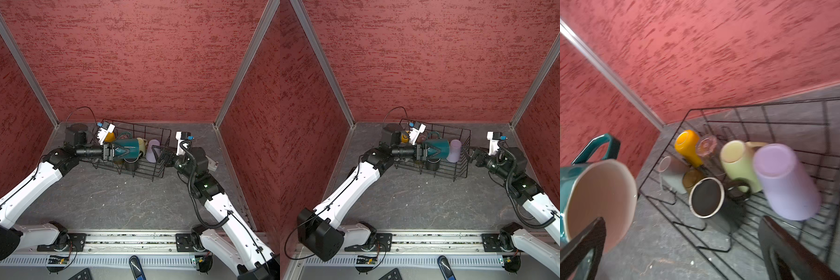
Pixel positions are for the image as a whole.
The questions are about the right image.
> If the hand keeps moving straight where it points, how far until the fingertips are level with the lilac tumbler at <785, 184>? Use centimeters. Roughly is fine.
about 12 cm
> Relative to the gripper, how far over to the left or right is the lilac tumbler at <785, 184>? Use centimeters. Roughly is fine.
16 cm to the right
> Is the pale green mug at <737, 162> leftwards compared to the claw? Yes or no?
no
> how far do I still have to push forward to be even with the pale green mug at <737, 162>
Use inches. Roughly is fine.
about 8 in
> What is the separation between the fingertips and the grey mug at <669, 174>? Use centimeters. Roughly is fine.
about 36 cm
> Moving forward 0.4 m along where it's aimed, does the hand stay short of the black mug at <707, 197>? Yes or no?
no
